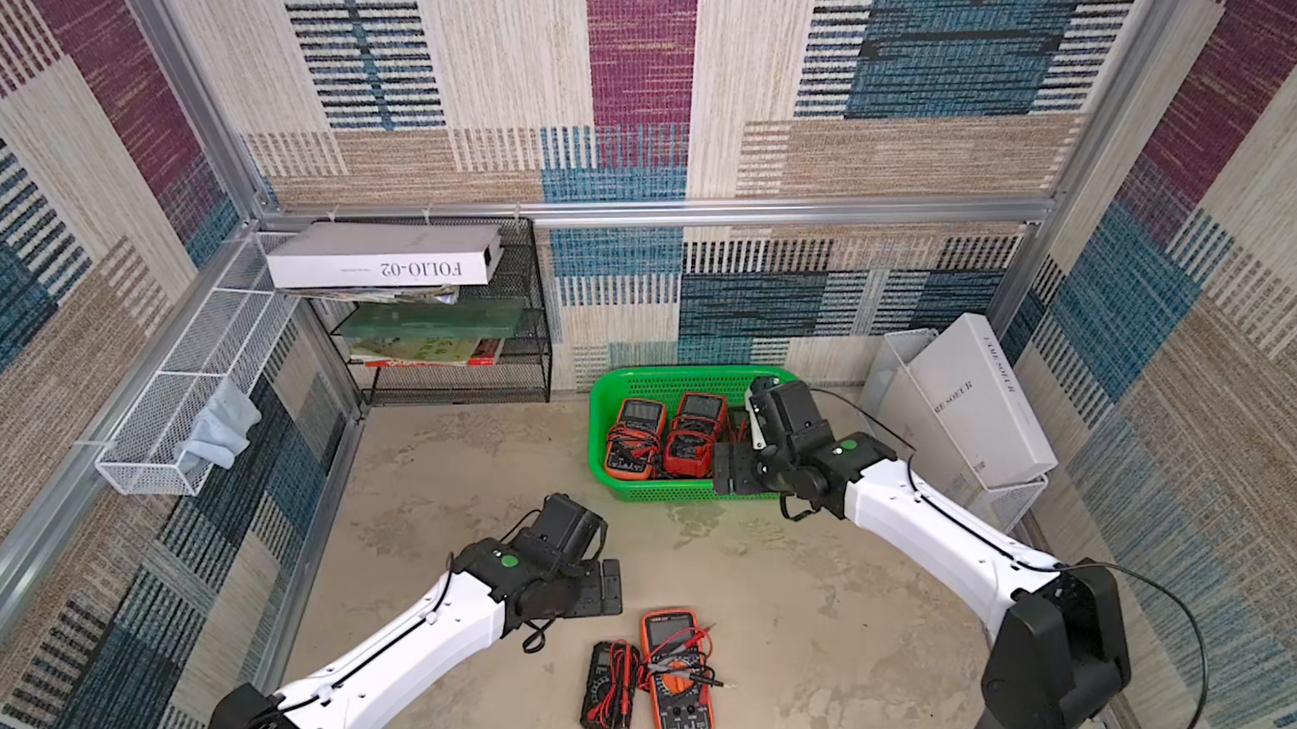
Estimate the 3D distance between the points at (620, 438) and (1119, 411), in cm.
71.5
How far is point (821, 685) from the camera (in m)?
0.88
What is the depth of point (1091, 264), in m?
0.91
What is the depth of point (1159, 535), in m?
0.81
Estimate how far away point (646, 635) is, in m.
0.88
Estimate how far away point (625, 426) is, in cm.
108.1
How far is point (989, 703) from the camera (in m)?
0.53
